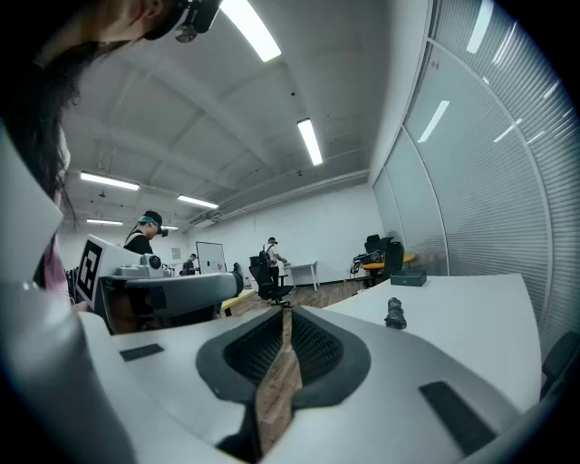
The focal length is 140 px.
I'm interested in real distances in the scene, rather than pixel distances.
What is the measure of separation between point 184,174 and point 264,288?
11.437ft

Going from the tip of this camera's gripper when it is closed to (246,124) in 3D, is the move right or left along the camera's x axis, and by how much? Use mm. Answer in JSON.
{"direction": "left", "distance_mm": 849}

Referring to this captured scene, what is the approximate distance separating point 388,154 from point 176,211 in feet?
20.562

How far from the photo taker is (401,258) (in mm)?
1054

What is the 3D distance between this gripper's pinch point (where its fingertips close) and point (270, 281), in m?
2.379

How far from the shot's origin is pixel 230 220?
4622 mm

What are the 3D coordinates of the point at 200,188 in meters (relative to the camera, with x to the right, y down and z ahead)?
(-2.792, -1.422, 3.694)

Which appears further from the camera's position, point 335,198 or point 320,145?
point 335,198

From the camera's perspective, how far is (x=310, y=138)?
1865 millimetres

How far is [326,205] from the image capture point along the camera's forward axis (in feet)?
11.863

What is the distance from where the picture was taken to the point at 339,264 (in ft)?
11.278

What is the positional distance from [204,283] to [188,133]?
3.317 metres

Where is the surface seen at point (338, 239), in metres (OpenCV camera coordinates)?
(1.247, 0.131, 3.472)

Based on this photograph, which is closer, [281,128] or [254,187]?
[281,128]

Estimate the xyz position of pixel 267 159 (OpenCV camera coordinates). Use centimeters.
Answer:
(-59.6, -194.1, 327.2)

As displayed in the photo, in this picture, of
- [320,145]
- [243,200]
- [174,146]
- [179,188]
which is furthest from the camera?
[243,200]

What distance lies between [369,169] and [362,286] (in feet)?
9.021

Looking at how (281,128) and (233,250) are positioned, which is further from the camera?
(233,250)

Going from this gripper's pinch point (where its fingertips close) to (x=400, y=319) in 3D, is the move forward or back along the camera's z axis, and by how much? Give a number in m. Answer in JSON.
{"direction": "forward", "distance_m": 0.306}

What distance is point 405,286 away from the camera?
75.0 centimetres

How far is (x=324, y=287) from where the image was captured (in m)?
3.334

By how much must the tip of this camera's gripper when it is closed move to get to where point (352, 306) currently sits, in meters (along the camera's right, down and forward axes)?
(0.378, 0.383, 0.628)

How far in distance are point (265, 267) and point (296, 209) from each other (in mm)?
2060

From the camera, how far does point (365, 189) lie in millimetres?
3287

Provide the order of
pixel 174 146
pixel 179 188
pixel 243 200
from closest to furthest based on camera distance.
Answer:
pixel 174 146 → pixel 179 188 → pixel 243 200

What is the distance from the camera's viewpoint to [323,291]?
309.3 centimetres

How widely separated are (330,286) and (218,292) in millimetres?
3609
